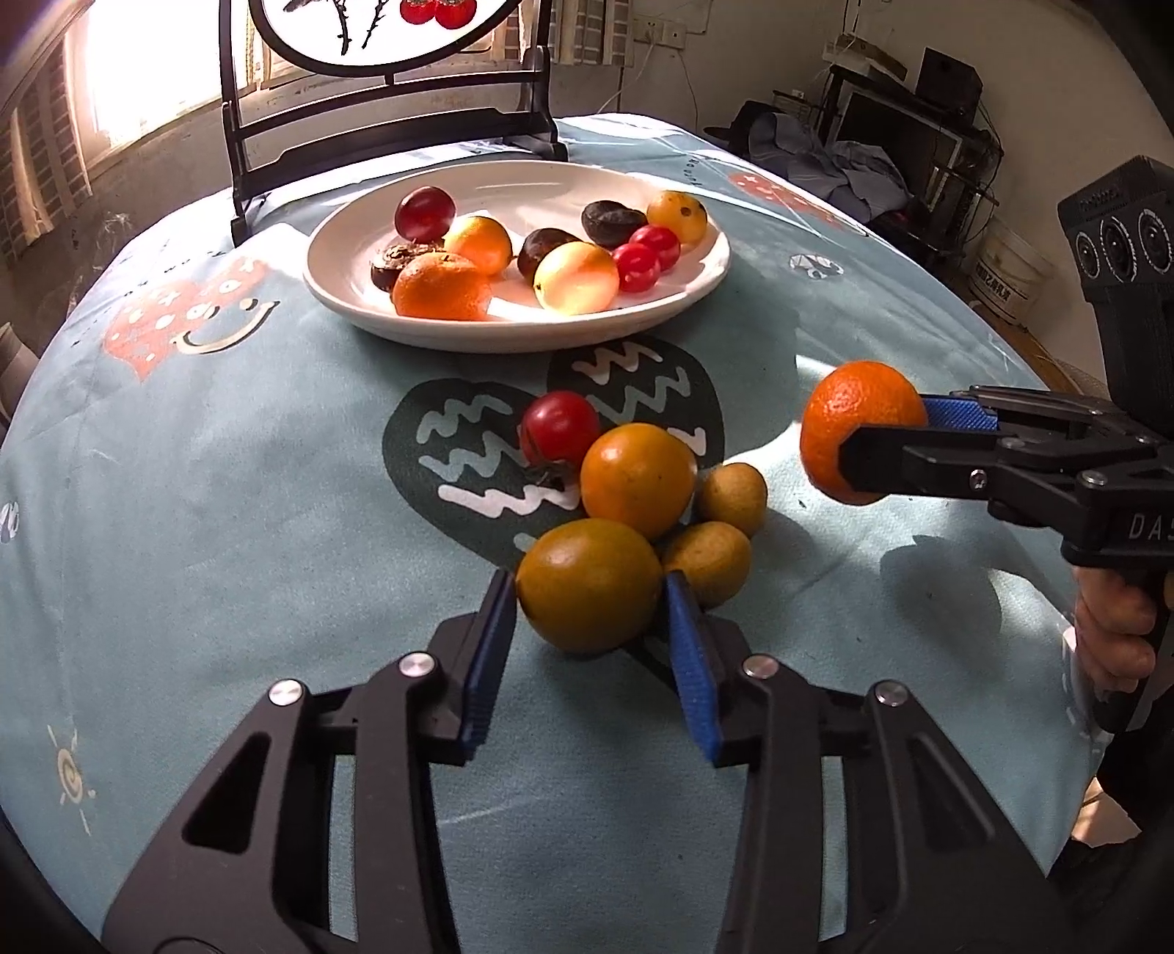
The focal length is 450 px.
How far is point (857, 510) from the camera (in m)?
0.171
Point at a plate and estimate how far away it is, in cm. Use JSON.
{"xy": [704, 282], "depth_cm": 19.7}
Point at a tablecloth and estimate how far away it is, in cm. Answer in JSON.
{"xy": [219, 514], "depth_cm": 13.5}
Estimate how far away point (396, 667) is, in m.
0.073
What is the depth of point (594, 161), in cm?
41.7
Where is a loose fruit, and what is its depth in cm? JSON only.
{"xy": [636, 481], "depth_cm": 13.2}
